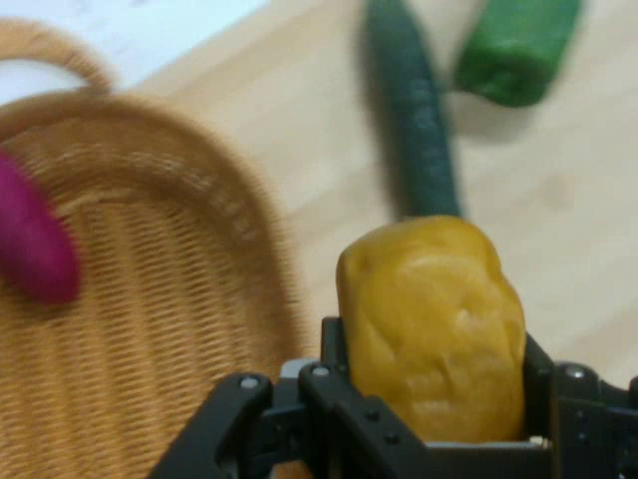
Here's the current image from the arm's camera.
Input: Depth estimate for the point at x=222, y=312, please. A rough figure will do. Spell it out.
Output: Fifteen inches.
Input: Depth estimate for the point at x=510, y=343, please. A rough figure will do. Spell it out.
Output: Six inches.
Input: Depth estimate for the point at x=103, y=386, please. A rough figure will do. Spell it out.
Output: Fifteen inches.
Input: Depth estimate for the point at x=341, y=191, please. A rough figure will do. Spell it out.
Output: Sixteen inches.
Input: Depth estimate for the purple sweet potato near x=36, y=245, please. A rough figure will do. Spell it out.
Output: Fourteen inches.
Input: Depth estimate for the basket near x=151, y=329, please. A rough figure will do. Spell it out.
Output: Fifteen inches.
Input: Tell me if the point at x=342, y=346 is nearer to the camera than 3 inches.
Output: No.
